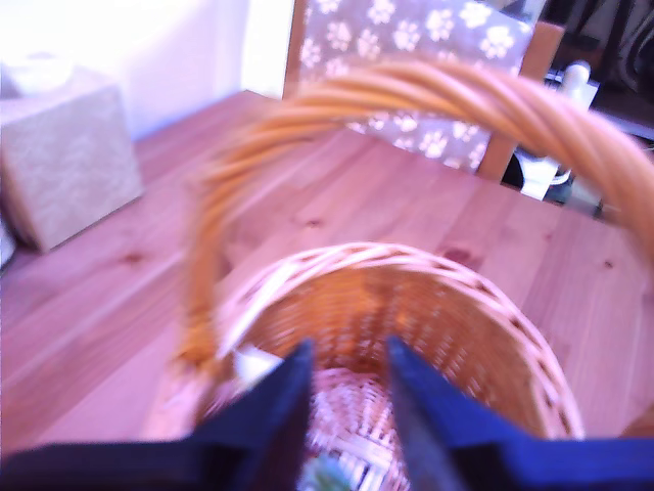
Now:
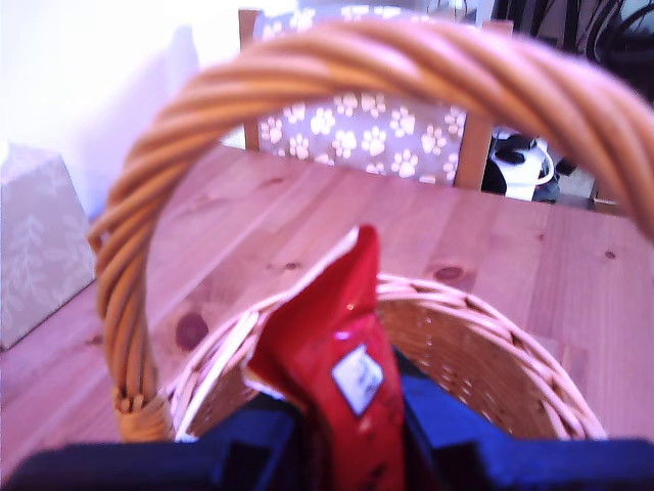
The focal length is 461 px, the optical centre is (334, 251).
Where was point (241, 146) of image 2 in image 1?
[277, 97]
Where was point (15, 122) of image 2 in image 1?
[74, 40]
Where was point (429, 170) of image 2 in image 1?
[455, 155]
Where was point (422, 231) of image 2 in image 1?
[439, 212]
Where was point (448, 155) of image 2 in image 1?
[476, 144]
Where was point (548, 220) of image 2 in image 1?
[557, 223]
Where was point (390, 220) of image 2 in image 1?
[411, 197]
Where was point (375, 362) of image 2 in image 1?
moved
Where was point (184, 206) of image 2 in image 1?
[217, 149]
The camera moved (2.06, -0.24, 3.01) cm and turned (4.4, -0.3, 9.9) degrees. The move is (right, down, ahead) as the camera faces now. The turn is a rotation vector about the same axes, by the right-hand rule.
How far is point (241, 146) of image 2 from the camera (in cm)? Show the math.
Same point in image 1: (277, 97)
Lens distortion: small
Without the rotation = (277, 97) rotated by (-4.4, 0.3, -9.9) degrees = (259, 147)
Disparity in x = 259 − 241 = 18 px
Pixels from centre = 259 − 334 = -75 px
Depth = (focal length × move right − pixels from centre × move ahead) / disparity = (461 × 2.06 − (-75) × 3.01) / 18 = (949.66 − (-225.75)) / 18 = 1175.41 / 18 = 65.3 cm
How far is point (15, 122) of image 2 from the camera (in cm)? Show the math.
Same point in image 1: (74, 40)
Lens distortion: small
Without the rotation = (74, 40) rotated by (-4.4, 0.3, -9.9) degrees = (56, 127)
Disparity in x = 56 − 15 = 41 px
Pixels from centre = 56 − 334 = -278 px
Depth = (focal length × move right − pixels from centre × move ahead) / disparity = (461 × 2.06 − (-278) × 3.01) / 41 = (949.66 − (-836.78)) / 41 = 1786.44 / 41 = 43.6 cm
